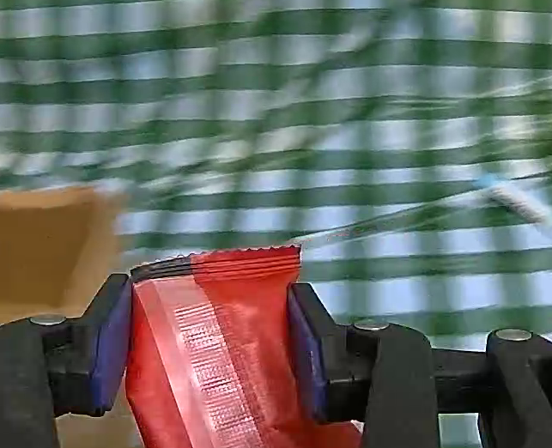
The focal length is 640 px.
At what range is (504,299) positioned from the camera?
1.477 feet

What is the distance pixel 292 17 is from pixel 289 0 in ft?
0.056

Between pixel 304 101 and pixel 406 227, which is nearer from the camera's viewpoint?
pixel 406 227

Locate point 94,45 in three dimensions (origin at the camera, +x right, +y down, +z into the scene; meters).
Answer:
(-0.190, -0.187, 0.640)

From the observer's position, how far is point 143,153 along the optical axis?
2.115 ft

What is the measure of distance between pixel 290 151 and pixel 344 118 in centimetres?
6.2

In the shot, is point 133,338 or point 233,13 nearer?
point 133,338

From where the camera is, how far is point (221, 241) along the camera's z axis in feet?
1.785

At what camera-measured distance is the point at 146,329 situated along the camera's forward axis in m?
0.127

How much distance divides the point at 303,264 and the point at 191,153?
0.195m

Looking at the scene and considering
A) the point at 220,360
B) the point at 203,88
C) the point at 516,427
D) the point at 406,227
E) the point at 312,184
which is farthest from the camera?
the point at 203,88

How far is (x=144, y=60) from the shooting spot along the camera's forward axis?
64.4cm

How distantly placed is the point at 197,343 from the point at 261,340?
0.042ft

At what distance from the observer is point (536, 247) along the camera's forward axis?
1.586 feet

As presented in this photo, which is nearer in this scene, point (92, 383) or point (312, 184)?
point (92, 383)

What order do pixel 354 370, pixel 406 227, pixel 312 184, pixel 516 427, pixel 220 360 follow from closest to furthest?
pixel 516 427, pixel 354 370, pixel 220 360, pixel 406 227, pixel 312 184

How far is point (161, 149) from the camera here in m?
0.645

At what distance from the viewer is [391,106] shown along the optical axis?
2.020 feet

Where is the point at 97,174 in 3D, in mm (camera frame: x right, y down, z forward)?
(-182, -49, 638)

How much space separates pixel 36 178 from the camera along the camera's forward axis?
65.3 cm

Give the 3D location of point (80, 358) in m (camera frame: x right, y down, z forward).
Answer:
(-0.030, 0.021, 0.095)

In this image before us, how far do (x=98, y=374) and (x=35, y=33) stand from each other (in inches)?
24.91

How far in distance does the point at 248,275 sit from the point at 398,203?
0.425 meters
